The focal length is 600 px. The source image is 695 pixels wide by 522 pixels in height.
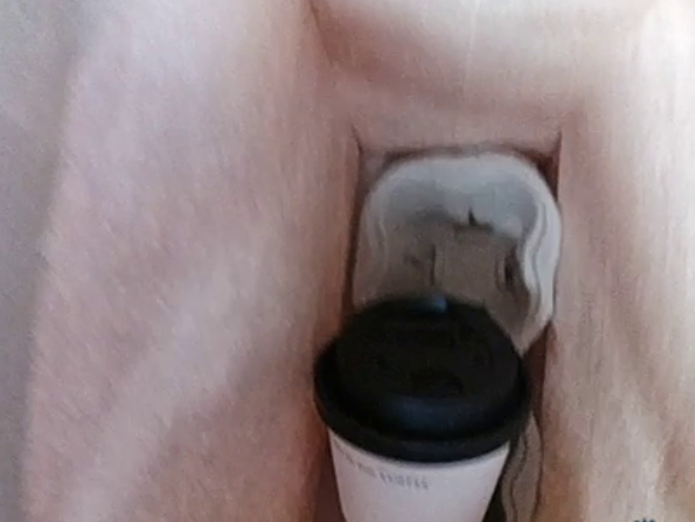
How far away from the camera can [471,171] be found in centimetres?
27.0

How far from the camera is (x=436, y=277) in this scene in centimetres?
27.9

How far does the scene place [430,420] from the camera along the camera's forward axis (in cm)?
20.0

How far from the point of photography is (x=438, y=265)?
0.28 m

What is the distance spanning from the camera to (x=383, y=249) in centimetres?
28.1

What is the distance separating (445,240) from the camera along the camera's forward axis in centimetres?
28.0

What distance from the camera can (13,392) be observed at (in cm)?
7.9

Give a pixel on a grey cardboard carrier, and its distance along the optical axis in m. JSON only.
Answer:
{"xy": [457, 234], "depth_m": 0.279}

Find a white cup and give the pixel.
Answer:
(423, 507)

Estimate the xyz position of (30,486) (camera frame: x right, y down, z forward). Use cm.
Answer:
(-5.1, 3.6, 8.3)

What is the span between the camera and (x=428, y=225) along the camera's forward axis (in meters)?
0.28

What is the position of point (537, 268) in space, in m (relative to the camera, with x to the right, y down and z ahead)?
(0.087, 0.003, 0.265)

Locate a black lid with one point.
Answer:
(423, 378)
